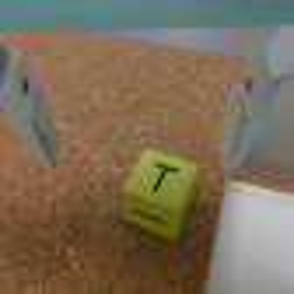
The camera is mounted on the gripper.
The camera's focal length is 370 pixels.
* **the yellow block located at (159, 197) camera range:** 20.0cm.
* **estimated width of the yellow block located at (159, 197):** 3.5cm.
